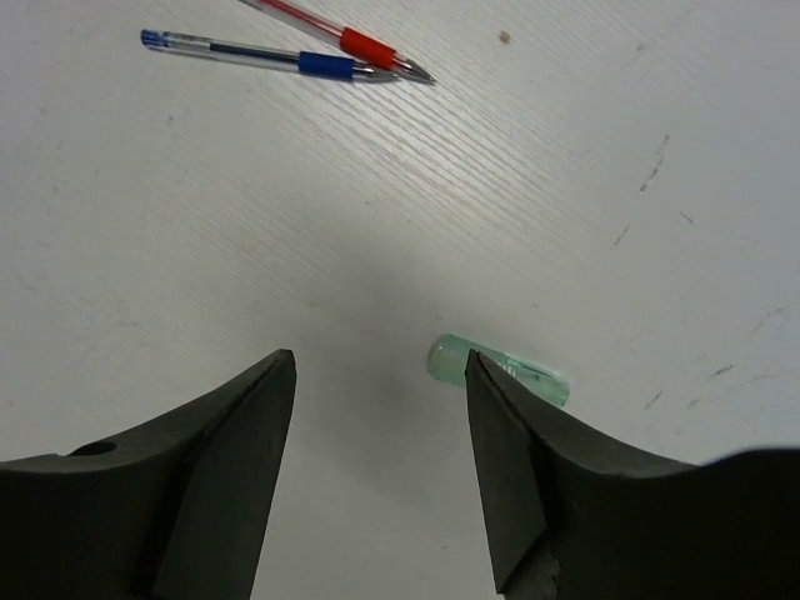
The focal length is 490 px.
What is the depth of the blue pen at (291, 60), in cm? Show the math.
Physical size ≈ 13.5 cm
Endpoints: (142, 39), (395, 76)
Size in the image = sqrt((395 - 142)^2 + (76 - 39)^2) = 256 px
Distance = focal length * physical size / size in the image = 490 * 13.5 / 256 = 25.8 cm
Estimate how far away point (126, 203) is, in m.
0.279
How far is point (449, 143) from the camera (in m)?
0.271
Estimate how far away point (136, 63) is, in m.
0.263
